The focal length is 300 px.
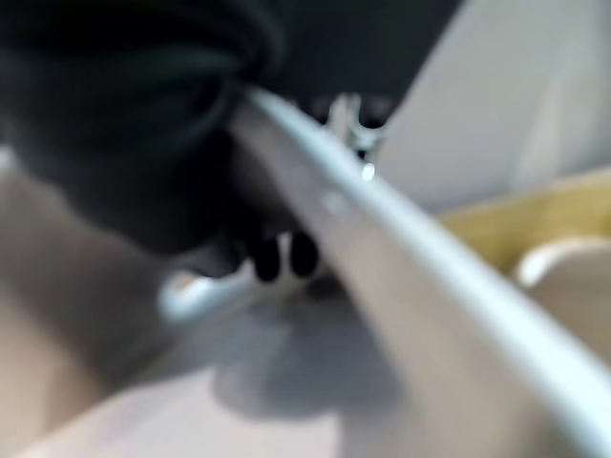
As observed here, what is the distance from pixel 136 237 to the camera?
0.247ft

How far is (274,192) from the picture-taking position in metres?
0.084

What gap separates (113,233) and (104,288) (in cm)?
9.0

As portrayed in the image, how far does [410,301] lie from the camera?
5.3 cm

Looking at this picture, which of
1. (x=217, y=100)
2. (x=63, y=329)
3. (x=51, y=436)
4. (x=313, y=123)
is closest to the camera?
(x=217, y=100)

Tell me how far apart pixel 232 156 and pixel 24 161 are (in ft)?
0.136

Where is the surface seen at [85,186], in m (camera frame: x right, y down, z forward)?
(-0.042, -0.012, 0.061)

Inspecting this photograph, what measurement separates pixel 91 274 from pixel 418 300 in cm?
14.8

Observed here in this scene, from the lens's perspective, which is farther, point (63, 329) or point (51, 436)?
point (63, 329)

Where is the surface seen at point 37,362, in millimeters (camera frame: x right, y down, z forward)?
(-116, 54, 135)

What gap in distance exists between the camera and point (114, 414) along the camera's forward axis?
0.121m

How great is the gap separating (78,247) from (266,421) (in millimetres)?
113

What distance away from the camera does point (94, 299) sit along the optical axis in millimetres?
146

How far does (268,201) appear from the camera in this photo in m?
0.089

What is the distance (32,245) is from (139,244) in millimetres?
92

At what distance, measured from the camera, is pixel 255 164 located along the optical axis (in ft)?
0.247

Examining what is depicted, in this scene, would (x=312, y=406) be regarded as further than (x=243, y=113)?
Yes

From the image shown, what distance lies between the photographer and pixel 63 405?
0.424 ft

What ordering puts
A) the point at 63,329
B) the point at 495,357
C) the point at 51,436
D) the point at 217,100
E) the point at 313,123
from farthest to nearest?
1. the point at 63,329
2. the point at 51,436
3. the point at 313,123
4. the point at 217,100
5. the point at 495,357

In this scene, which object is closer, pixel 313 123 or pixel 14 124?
pixel 14 124

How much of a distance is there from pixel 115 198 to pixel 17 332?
12.2 cm

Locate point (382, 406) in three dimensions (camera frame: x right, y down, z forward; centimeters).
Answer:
(2.6, 4.7, 8.6)

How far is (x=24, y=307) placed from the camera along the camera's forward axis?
137 mm
